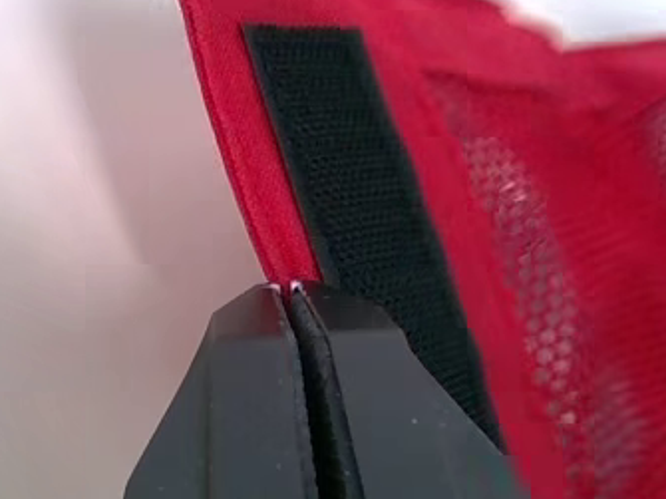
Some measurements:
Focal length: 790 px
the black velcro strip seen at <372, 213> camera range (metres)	0.12
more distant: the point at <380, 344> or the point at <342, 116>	point at <342, 116>
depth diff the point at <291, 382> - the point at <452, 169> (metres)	-0.08
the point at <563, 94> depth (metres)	0.21
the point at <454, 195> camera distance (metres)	0.14
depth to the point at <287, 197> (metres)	0.11
